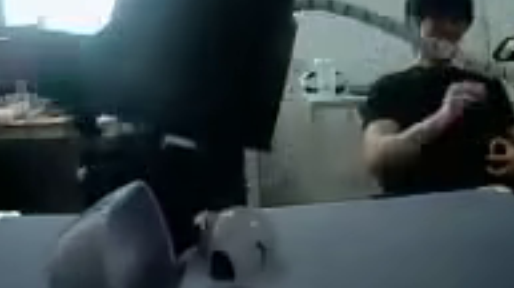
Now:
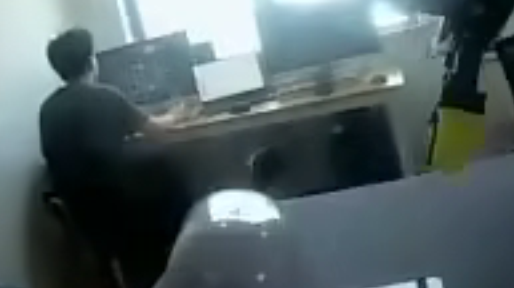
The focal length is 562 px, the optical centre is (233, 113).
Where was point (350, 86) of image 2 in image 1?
hidden
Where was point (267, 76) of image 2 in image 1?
hidden
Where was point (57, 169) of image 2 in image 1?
out of view
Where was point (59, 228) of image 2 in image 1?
out of view
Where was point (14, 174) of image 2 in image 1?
out of view
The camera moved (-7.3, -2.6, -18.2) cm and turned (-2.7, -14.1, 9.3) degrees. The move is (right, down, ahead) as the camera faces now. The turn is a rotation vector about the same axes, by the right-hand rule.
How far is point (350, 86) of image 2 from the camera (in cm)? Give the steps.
In image 1: hidden, so can't triangulate
Estimated depth ≈ 227.2 cm
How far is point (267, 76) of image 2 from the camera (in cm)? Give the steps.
In image 1: hidden, so can't triangulate
Estimated depth ≈ 262.4 cm
